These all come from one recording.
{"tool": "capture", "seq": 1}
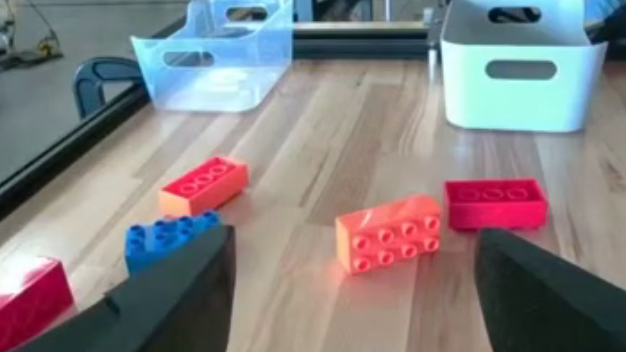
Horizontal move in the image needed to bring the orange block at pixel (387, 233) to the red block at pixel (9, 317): left.
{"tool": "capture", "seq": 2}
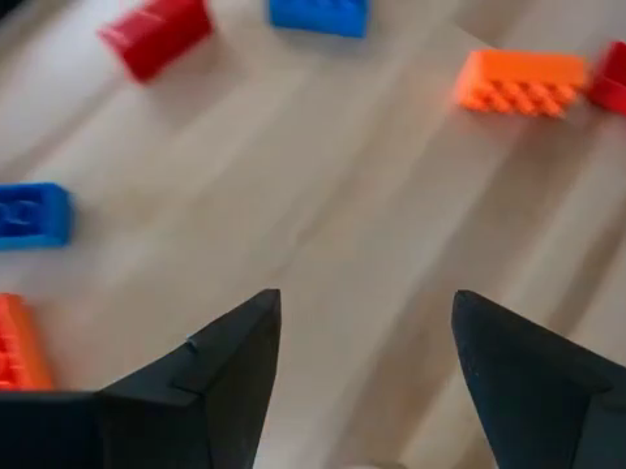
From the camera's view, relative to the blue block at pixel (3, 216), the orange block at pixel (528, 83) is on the right.
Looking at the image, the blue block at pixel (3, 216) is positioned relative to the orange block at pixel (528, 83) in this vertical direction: down.
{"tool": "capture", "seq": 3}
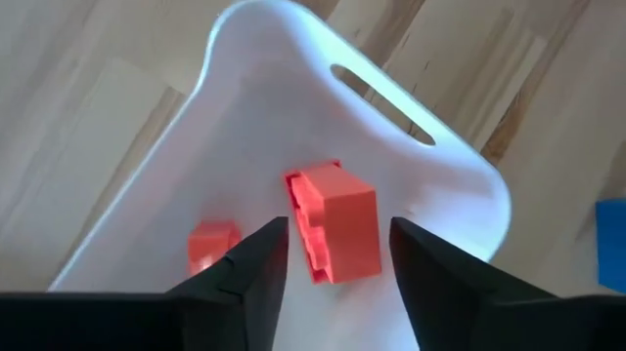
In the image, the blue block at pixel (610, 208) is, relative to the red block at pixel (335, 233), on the right.
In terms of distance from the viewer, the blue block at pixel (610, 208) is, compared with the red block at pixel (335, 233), farther.
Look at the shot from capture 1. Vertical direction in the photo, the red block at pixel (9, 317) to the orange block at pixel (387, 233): up.
